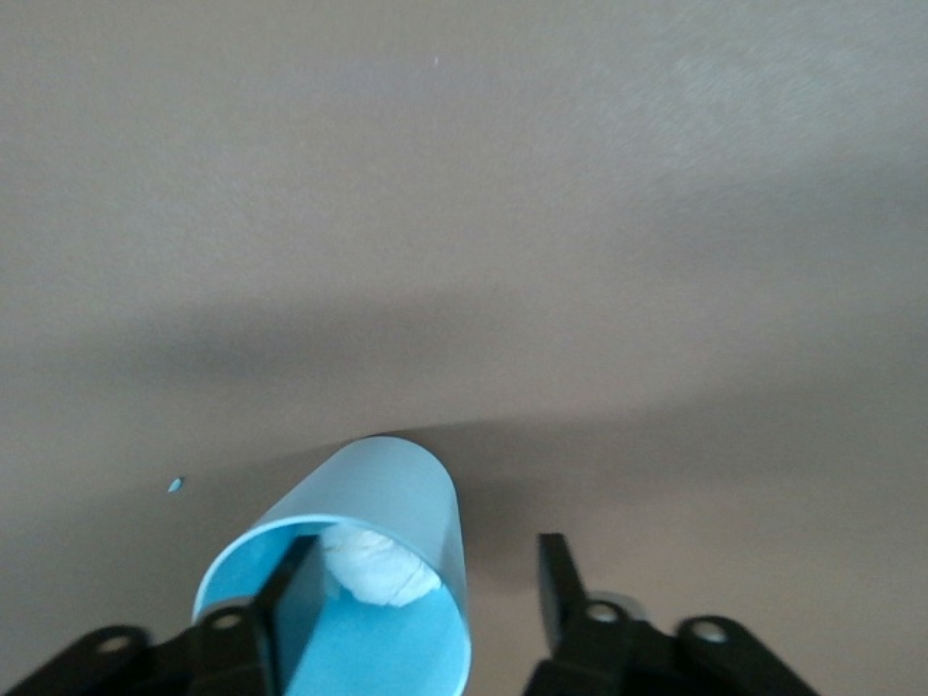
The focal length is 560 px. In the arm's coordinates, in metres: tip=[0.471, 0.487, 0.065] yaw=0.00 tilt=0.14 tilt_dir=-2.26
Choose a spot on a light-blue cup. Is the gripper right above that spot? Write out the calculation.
Light-blue cup: pixel (384, 486)
Going straight down, the gripper lands at: (444, 497)
Error right in the picture ≈ -0.014 m
Error up in the picture ≈ 0.018 m
Picture right, in the arm's axes = (cos(yaw), sin(yaw)) = (cos(0.00), sin(0.00)) = (1.000, 0.000)
Picture up, in the arm's axes = (-sin(yaw), cos(yaw)) = (0.000, 1.000)
Move = error right × picture right + error up × picture up = -0.014 × (1.000, 0.000) + 0.018 × (0.000, 1.000) = (-0.014, 0.018) m
Target = tip + move = (0.471, 0.487) + (-0.014, 0.018) = (0.457, 0.505) m
Distance to move = √((-0.014)² + 0.018²) = 0.023 m
Lined up (within 0.02 m)? 0.023 ≥ 0.02, so no
